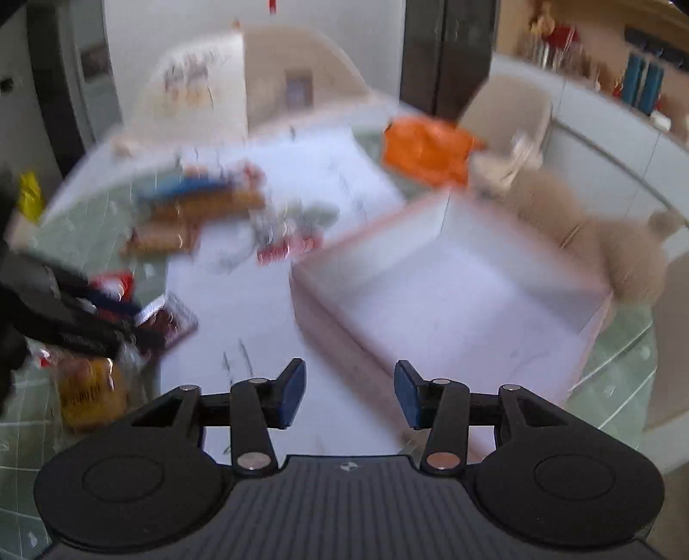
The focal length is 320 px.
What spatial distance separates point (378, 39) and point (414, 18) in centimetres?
26.5

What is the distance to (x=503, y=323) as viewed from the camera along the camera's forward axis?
27.0 cm

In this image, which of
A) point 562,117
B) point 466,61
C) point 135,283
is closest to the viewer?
point 135,283

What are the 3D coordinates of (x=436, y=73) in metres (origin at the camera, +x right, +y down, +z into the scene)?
(0.466, -1.167, 1.379)

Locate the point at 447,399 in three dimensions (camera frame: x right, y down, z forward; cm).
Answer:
(2.7, 3.0, 8.3)

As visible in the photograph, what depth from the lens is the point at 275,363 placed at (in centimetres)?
24.1

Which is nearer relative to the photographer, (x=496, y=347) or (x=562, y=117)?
(x=496, y=347)

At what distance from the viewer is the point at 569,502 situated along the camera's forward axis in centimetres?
3.7

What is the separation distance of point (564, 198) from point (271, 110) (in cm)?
62.8

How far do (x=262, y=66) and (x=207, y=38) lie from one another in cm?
15.8

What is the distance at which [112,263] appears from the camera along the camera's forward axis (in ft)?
1.025

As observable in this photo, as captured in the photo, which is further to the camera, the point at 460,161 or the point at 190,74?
the point at 190,74

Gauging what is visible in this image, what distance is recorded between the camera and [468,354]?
24.9 cm

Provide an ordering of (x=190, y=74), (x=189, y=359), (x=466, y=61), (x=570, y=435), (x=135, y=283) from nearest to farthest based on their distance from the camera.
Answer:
1. (x=570, y=435)
2. (x=189, y=359)
3. (x=135, y=283)
4. (x=190, y=74)
5. (x=466, y=61)

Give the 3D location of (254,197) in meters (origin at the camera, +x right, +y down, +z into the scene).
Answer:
(-0.113, -0.115, 0.365)

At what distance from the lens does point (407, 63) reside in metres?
1.565

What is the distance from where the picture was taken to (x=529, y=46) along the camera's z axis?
86.1cm

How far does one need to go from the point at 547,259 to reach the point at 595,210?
0.857 m

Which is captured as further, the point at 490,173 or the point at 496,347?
the point at 490,173

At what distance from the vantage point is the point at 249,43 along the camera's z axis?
52.8 cm

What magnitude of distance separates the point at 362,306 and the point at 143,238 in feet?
0.882

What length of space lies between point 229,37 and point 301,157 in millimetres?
381

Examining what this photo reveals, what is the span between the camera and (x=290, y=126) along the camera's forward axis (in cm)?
57.1
